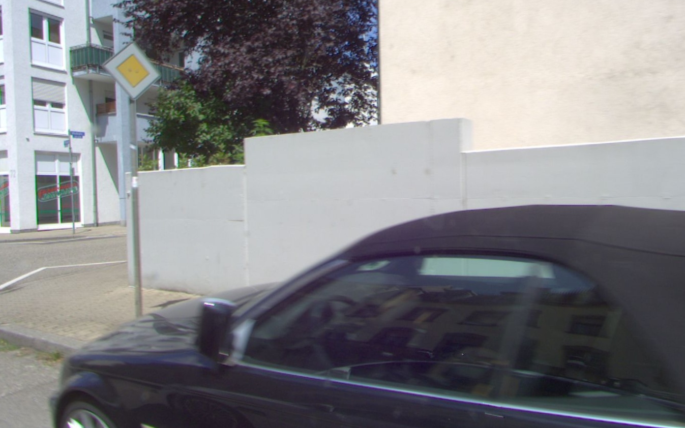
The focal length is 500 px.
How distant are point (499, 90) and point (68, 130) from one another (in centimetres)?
2268

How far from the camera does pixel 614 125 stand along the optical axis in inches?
226

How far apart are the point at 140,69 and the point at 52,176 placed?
84.5 feet

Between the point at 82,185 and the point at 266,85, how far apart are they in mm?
19168

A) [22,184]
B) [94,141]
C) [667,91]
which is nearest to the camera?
[667,91]

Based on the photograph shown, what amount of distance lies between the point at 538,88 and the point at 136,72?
4696 mm

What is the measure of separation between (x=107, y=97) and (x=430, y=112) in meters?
22.6

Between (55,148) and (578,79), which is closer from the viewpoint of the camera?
(578,79)

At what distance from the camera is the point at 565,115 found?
602cm

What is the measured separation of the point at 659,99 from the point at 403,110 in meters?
3.32

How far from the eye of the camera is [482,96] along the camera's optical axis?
658 centimetres

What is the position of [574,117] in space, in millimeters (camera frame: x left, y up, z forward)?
(-2940, 1168, 5983)

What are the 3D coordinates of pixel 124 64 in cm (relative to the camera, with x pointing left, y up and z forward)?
(216, 144, 526)

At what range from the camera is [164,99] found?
31.2 ft

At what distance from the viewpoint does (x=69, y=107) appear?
24.0 meters

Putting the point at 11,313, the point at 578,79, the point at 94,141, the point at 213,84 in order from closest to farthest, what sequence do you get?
the point at 578,79 → the point at 11,313 → the point at 213,84 → the point at 94,141

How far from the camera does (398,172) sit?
521 cm

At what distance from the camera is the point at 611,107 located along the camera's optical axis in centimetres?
575

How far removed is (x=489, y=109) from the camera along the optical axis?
21.5 ft

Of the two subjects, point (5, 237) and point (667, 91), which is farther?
point (5, 237)

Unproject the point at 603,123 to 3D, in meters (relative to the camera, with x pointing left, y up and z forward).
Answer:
(-3.22, 1.08, 5.81)

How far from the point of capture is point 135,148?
2467 centimetres
